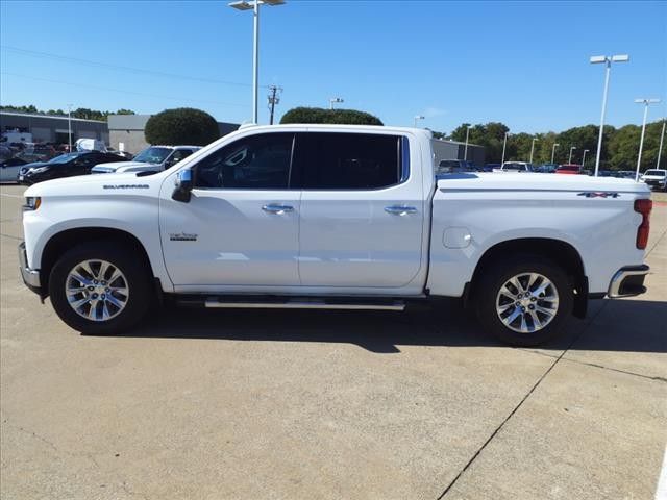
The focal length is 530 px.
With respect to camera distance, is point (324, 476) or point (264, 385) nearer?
point (324, 476)

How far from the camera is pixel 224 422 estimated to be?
3.40m

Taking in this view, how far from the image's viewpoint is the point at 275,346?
4711 mm

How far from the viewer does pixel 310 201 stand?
460 cm

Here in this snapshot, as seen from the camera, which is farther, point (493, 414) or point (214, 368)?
point (214, 368)

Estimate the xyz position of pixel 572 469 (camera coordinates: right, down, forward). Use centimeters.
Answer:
(131, 121, 294)

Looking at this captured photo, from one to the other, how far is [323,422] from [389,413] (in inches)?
17.8

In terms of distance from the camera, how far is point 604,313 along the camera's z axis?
6051mm

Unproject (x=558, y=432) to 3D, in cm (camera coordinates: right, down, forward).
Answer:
(140, 114, 333)

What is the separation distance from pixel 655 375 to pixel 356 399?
8.10ft

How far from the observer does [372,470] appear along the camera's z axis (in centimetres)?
291

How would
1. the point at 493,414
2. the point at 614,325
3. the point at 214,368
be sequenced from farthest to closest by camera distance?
the point at 614,325 → the point at 214,368 → the point at 493,414

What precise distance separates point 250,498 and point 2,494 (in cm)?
130

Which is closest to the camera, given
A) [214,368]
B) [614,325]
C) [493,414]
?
[493,414]

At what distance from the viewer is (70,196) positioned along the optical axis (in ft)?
15.5

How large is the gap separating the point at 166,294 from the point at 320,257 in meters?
1.50

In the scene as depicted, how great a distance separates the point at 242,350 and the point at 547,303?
272cm

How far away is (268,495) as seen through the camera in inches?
106

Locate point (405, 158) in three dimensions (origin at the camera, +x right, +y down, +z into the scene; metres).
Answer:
(0.64, -0.81, 4.73)

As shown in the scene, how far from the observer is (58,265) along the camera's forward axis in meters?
4.77

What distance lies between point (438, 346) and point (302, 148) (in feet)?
7.05

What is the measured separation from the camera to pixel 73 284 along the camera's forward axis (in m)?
4.84

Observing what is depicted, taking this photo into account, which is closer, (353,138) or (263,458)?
(263,458)
